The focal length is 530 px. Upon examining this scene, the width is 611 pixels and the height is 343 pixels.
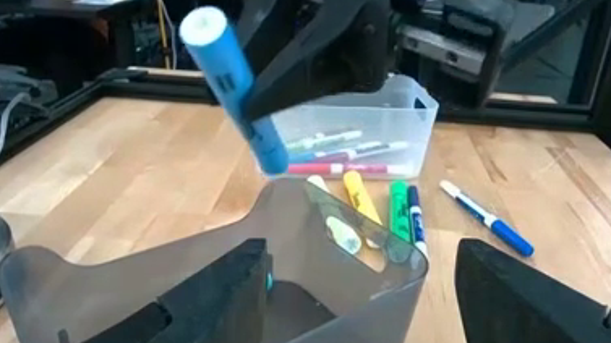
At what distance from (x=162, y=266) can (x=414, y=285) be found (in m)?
0.16

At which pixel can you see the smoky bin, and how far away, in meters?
(318,300), 0.372 meters

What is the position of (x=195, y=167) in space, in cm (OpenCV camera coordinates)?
(-11.8, -0.4, 56.2)

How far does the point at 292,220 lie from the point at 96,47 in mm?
2024

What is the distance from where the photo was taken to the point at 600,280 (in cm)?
41.3

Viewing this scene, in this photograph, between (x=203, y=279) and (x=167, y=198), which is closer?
(x=203, y=279)

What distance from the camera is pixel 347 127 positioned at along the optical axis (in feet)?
1.76

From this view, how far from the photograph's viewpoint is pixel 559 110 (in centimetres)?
73.6

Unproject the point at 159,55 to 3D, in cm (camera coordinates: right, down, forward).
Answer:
(-65.7, -52.1, 235.7)

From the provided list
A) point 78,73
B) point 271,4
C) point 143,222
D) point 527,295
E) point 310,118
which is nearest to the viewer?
point 527,295

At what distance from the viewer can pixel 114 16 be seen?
1.91 m

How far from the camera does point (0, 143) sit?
520 millimetres

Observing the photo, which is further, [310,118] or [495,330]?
[310,118]

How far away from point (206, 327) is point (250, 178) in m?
0.48

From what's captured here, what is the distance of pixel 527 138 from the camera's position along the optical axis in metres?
0.69

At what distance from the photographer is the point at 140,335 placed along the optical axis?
0.211ft

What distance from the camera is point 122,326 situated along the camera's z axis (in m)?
0.07

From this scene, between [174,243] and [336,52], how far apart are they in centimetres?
17.0
